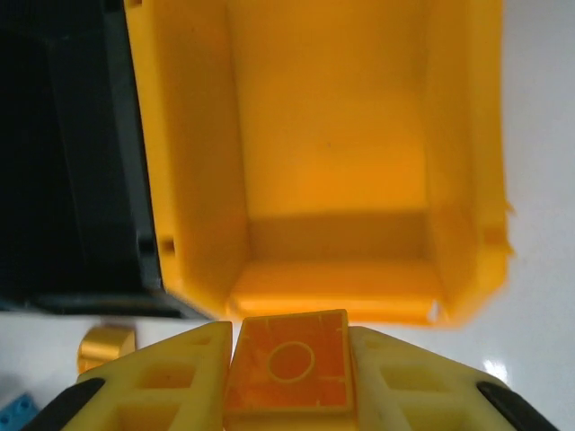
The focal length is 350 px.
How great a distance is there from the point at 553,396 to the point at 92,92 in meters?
0.316

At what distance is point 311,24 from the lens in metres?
0.180

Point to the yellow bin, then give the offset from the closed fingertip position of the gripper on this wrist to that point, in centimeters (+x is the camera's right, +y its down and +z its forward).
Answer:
[189, 180], offset (-4.0, -4.8, 4.8)

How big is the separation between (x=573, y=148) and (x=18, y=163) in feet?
0.950

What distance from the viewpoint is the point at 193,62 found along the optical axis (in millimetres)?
148

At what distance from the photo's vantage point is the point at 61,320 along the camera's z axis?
0.258 metres

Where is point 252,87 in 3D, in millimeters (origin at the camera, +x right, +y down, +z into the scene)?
(-18, -70, 192)

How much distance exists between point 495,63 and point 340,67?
0.297 feet

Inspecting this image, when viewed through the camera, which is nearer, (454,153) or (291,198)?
(454,153)

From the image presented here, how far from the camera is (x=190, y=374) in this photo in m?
0.071

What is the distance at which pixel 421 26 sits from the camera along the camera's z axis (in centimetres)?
16.9

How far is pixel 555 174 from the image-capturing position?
17.0cm

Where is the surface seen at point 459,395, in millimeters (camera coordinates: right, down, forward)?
(30, 31, 60)

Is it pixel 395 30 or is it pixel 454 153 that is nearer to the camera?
pixel 454 153

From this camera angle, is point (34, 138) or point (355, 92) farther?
point (34, 138)

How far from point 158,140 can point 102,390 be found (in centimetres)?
9.0

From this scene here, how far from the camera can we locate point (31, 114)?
0.675 feet

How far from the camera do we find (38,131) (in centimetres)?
20.9

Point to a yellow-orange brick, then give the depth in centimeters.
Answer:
(289, 368), 7.5 centimeters

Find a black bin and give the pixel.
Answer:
[63,153]
